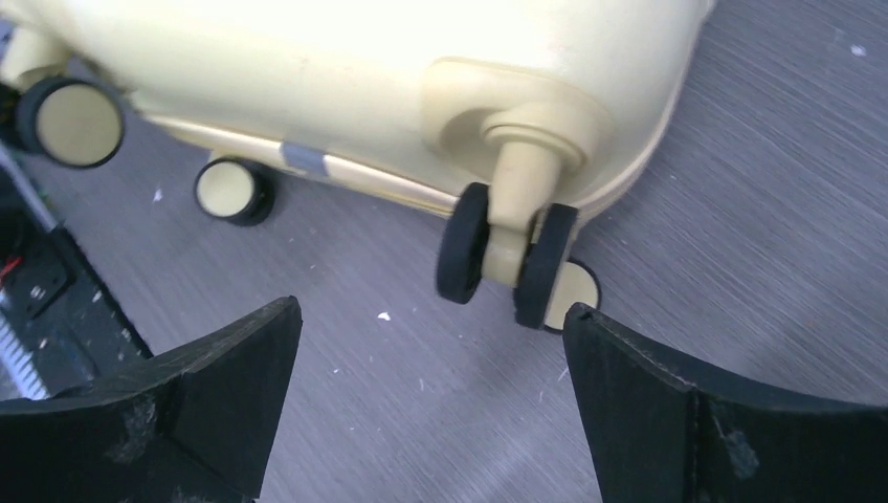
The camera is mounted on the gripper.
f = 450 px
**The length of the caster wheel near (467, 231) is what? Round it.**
2 inches.

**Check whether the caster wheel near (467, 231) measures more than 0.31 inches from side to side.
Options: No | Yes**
Yes

